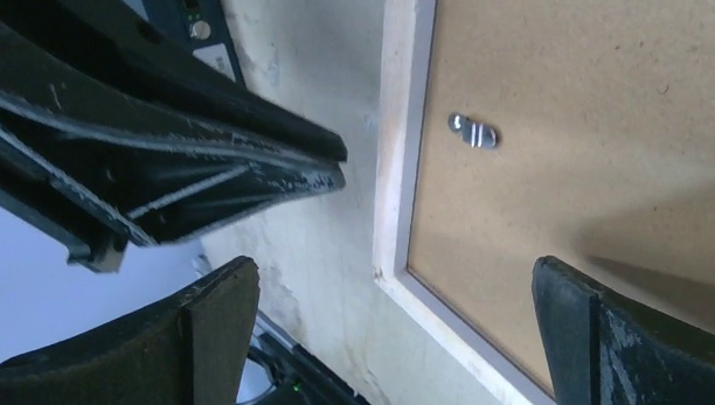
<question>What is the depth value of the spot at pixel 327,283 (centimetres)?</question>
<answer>Approximately 35.5 centimetres.</answer>
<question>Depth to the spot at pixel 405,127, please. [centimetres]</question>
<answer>Roughly 18.3 centimetres from the viewpoint.</answer>
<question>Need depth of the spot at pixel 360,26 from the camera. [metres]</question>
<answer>Somewhere near 0.212 metres.</answer>
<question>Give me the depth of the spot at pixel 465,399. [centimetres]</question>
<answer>I'd say 26.2 centimetres.</answer>
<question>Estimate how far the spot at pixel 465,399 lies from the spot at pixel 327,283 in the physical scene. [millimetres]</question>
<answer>The distance is about 131 millimetres.</answer>
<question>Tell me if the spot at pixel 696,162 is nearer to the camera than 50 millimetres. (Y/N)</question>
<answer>N.</answer>
